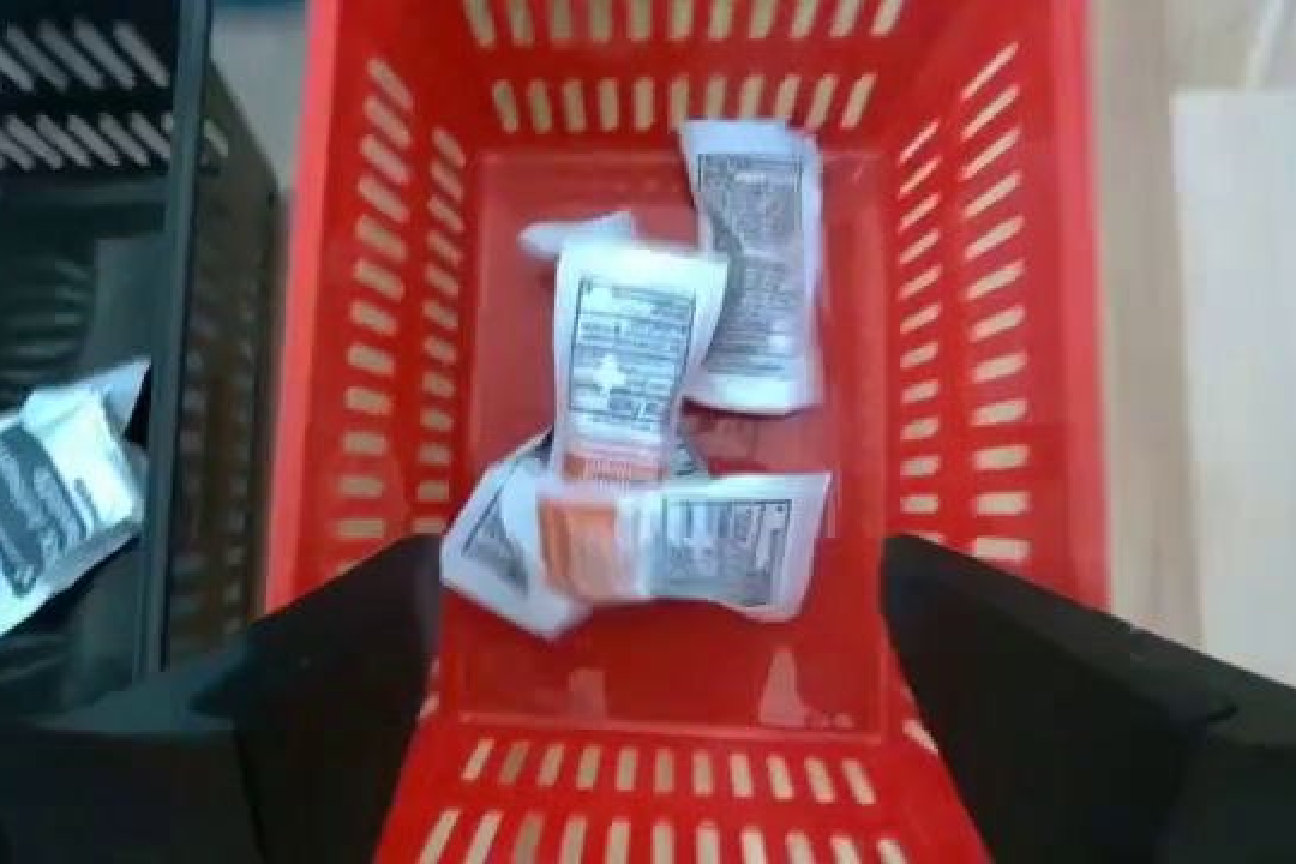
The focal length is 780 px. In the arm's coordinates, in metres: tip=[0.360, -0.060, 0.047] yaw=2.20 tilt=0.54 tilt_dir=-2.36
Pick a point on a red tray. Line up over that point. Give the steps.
Red tray: pixel (999, 361)
Going straight down, the gripper lands at: (672, 576)
Error right in the image ≈ 0.051 m
Error up in the image ≈ 0.032 m
Image right, in the arm's axes = (cos(yaw), sin(yaw)) = (cos(2.20), sin(2.20)) = (-0.589, 0.808)
Image up, in the arm's axes = (-sin(yaw), cos(yaw)) = (-0.808, -0.589)
Move = error right × image right + error up × image up = 0.051 × (-0.589, 0.808) + 0.032 × (-0.808, -0.589) = (-0.056, 0.022) m
Target = tip + move = (0.360, -0.060) + (-0.056, 0.022) = (0.304, -0.038) m
Length of the move = √((-0.056)² + 0.022²) = 0.060 m
Lined up to begin with (within 0.02 m)? 0.060 ≥ 0.02, so no
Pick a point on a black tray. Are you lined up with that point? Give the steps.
Black tray: pixel (186, 361)
Going straight down, the gripper lands at: (672, 576)
Error right in the image ≈ -0.074 m
Error up in the image ≈ 0.032 m
Image right, in the arm's axes = (cos(yaw), sin(yaw)) = (cos(2.20), sin(2.20)) = (-0.589, 0.808)
Image up, in the arm's axes = (-sin(yaw), cos(yaw)) = (-0.808, -0.589)
Move = error right × image right + error up × image up = -0.074 × (-0.589, 0.808) + 0.032 × (-0.808, -0.589) = (0.018, -0.079) m
Target = tip + move = (0.360, -0.060) + (0.018, -0.079) = (0.378, -0.139) m
Length of the move = √(0.018² + (-0.079)²) = 0.081 m
Lined up (within 0.02 m)? 0.081 ≥ 0.02, so no
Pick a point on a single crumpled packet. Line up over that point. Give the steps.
Single crumpled packet: pixel (34, 490)
Going straight down, the gripper lands at: (672, 576)
Error right in the image ≈ -0.139 m
Error up in the image ≈ 0.018 m
Image right, in the arm's axes = (cos(yaw), sin(yaw)) = (cos(2.20), sin(2.20)) = (-0.589, 0.808)
Image up, in the arm's axes = (-sin(yaw), cos(yaw)) = (-0.808, -0.589)
Move = error right × image right + error up × image up = -0.139 × (-0.589, 0.808) + 0.018 × (-0.808, -0.589) = (0.067, -0.123) m
Target = tip + move = (0.360, -0.060) + (0.067, -0.123) = (0.427, -0.183) m
Length of the move = √(0.067² + (-0.123)²) = 0.140 m
Lined up to begin with (within 0.02 m)? 0.140 ≥ 0.02, so no
